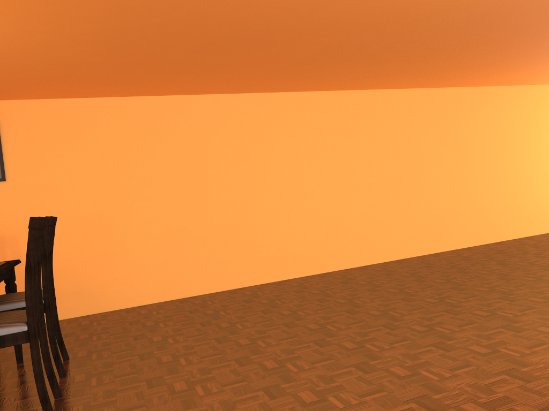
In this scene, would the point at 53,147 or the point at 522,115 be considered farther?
the point at 522,115

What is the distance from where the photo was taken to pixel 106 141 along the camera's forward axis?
3827 millimetres

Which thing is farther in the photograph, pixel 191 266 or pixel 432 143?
pixel 432 143

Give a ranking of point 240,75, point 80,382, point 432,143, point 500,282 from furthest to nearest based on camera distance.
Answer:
1. point 432,143
2. point 240,75
3. point 500,282
4. point 80,382

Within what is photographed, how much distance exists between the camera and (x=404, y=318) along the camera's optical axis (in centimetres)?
272

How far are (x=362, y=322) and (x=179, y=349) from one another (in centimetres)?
104

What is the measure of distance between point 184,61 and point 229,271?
73.0 inches

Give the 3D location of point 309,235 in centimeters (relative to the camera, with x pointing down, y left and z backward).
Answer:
(28, -32, -443)

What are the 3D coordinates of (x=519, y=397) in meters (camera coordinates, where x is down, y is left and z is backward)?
(0.66, -0.84, -1.63)

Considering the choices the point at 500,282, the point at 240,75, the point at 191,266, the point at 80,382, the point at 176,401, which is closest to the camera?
the point at 176,401

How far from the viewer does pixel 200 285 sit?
4.07 m

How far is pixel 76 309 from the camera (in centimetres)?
372

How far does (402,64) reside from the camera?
3821 millimetres

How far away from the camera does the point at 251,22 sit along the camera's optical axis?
8.33 ft

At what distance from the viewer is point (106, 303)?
3.80m

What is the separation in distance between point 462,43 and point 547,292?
5.87 feet

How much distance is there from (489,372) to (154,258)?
2.78 meters

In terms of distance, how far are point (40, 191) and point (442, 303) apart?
3008 millimetres

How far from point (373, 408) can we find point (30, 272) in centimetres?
136

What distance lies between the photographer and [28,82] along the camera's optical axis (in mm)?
3179

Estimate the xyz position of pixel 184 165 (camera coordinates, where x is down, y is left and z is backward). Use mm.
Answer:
(-339, 767, -4039)

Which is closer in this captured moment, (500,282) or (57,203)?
(500,282)

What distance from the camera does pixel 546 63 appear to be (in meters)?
4.37
